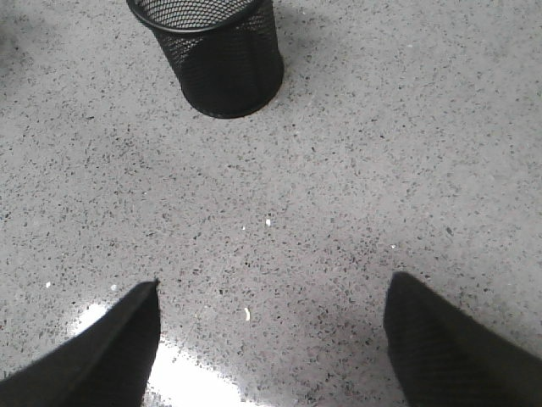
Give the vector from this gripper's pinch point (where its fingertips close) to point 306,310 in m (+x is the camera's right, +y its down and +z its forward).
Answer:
(0.019, 0.041, 0.144)

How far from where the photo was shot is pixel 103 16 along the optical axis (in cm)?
36.4

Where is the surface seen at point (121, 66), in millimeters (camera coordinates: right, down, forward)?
(-125, -105, 343)

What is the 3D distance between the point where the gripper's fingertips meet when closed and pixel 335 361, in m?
0.153

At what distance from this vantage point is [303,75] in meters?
0.323

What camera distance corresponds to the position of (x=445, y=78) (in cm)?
30.9

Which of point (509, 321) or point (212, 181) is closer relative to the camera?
point (509, 321)

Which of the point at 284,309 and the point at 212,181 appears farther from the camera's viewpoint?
the point at 212,181

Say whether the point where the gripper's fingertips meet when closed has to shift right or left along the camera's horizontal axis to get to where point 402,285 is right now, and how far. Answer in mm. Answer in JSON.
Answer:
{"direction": "right", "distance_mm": 31}

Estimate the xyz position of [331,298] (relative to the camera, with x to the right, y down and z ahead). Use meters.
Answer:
(0.036, 0.065, 0.262)

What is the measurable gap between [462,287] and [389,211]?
6.4 centimetres

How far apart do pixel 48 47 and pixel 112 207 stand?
16.6cm

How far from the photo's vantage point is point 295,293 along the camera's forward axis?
0.265 metres

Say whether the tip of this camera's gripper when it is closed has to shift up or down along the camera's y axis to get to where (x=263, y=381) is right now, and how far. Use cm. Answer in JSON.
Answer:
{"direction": "down", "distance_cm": 7.9}

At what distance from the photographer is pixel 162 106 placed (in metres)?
0.325

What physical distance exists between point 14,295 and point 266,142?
0.201 m

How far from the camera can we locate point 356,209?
11.05 inches

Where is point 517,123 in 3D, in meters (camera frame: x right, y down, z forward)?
(0.169, -0.049, 0.291)

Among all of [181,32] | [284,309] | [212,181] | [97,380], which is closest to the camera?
[97,380]

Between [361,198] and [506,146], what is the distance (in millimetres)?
105

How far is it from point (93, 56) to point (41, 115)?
65 mm

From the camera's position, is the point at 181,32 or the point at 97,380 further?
the point at 181,32

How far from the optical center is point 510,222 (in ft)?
0.877

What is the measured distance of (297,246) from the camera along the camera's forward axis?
10.85 inches

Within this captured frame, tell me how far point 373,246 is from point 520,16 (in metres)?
0.218

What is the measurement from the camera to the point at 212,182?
0.298 metres

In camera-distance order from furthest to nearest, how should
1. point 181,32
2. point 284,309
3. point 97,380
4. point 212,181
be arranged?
point 212,181 → point 284,309 → point 181,32 → point 97,380
